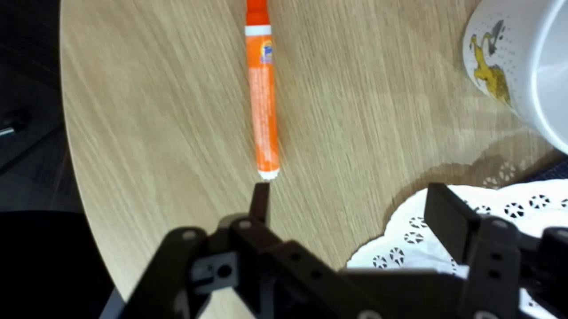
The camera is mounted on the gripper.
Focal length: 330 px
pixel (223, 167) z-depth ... 23.3 centimetres
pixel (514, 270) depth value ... 8.8 centimetres
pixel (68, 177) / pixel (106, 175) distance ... 102.0 centimetres
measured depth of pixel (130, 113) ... 21.9 centimetres
